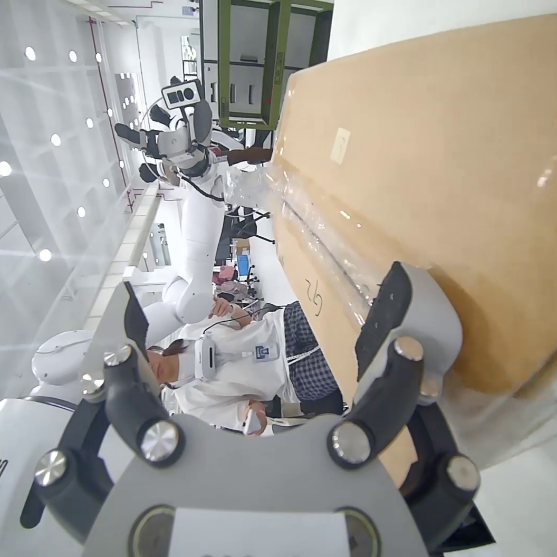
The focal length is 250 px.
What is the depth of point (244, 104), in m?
1.774
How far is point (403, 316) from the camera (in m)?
0.077
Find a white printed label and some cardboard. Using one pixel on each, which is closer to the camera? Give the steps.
White printed label: pixel (342, 140), depth ~ 15.7 cm
Cardboard: pixel (459, 153), depth ~ 8.1 cm
Compare the depths: 8.1 < 15.7
Answer: cardboard
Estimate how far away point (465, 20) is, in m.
0.211
